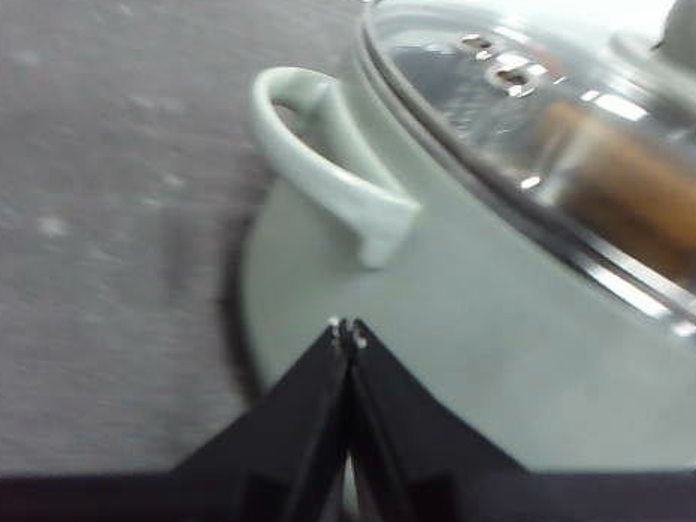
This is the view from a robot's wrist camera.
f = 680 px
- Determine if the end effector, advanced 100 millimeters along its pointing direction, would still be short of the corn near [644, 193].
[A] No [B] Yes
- [B] Yes
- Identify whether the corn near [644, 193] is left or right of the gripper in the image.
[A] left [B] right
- [B] right
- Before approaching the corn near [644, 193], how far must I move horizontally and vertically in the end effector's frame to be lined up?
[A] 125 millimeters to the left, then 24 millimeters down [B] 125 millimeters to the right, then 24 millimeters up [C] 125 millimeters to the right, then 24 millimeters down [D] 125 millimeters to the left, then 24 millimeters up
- [C] 125 millimeters to the right, then 24 millimeters down
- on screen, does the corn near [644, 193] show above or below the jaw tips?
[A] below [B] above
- [B] above
